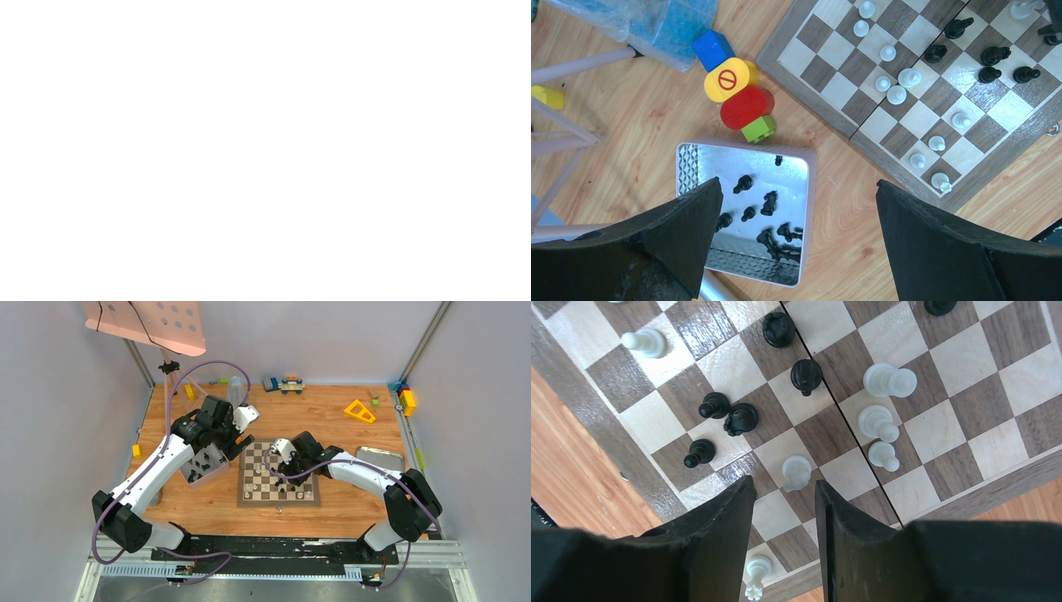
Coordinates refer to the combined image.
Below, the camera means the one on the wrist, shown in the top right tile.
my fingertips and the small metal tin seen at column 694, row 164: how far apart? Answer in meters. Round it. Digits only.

0.28

